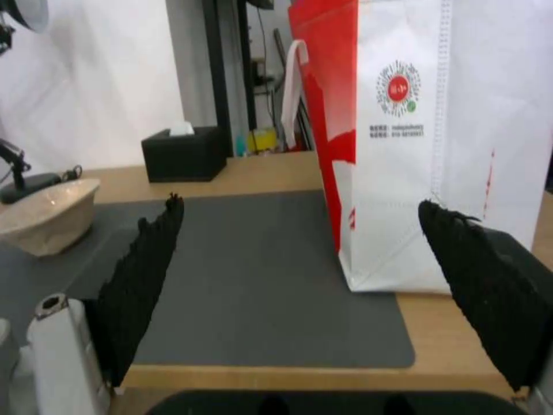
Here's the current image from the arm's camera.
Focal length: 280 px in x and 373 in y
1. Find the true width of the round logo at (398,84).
4.6 cm.
